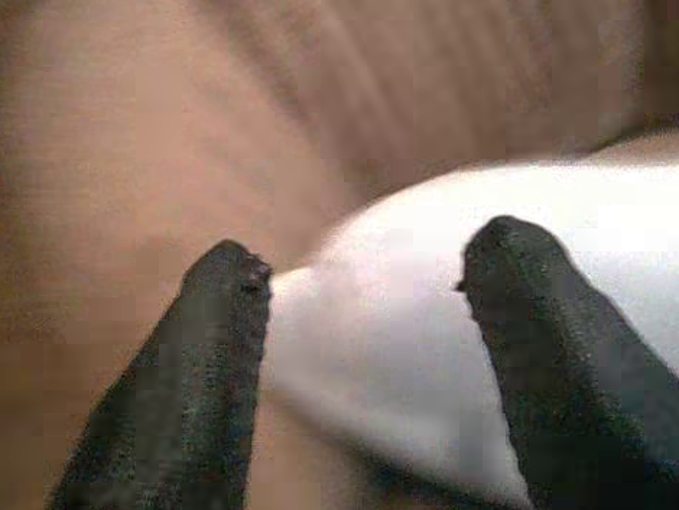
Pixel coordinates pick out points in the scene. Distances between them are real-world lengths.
Operator: how far is it pixel (522, 230) to pixel (478, 291)
Robot: 1.3 cm
Operator: I'm trying to tell which is farther from the camera, pixel (533, 104) or pixel (604, 439).
Robot: pixel (533, 104)
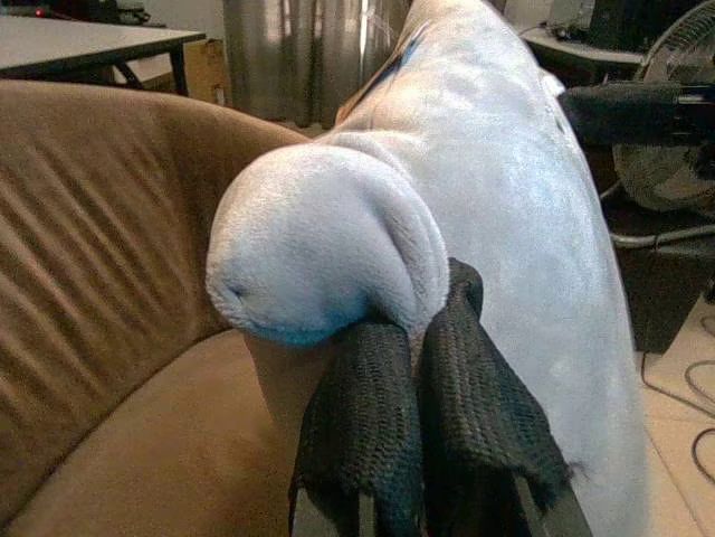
Operator: how far is it pixel (346, 366) to pixel (602, 224)
Robot: 15.0 cm
Operator: I'm trying to tell which is farther from the camera, pixel (24, 312) or pixel (472, 207).
Robot: pixel (24, 312)
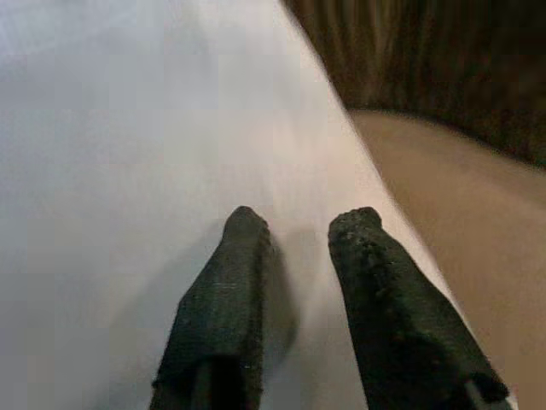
Operator: how far is it pixel (357, 97) to pixel (306, 272)
Robot: 44.0 cm
Operator: I'm trying to tell which is farther from the camera, pixel (408, 22) or pixel (404, 292).
Robot: pixel (408, 22)
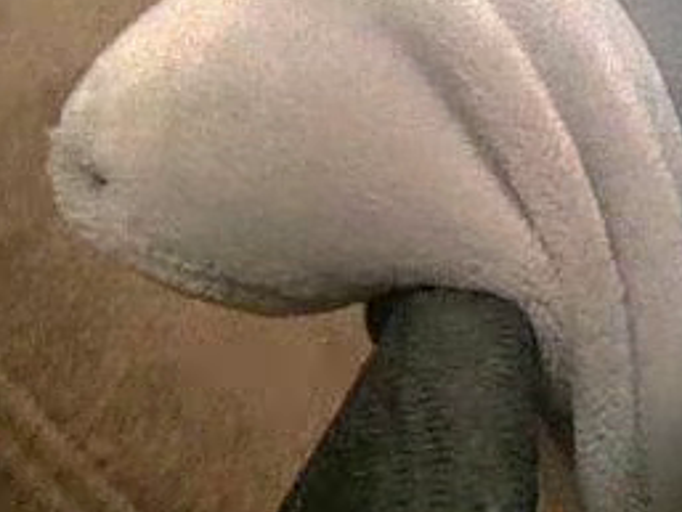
Operator: how far is it pixel (253, 213) to pixel (380, 497)
Robot: 2.9 cm
Operator: I'm trying to tell which is farther from the camera, pixel (463, 38) or pixel (51, 409).
Robot: pixel (51, 409)
